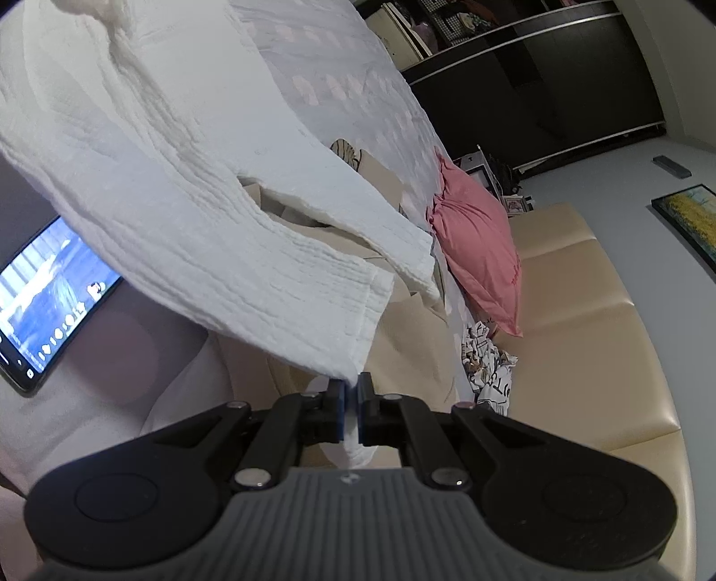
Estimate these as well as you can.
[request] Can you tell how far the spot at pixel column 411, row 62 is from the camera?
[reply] 1961mm
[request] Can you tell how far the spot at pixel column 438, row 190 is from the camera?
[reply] 1062mm
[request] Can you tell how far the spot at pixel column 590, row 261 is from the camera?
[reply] 1023mm
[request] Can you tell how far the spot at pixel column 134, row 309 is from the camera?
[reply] 208mm
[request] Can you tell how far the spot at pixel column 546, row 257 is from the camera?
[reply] 1199mm
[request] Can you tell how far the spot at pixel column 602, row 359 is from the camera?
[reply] 710mm
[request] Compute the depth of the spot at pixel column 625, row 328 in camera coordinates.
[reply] 728mm
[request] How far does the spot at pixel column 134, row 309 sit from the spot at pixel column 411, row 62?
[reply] 2535mm
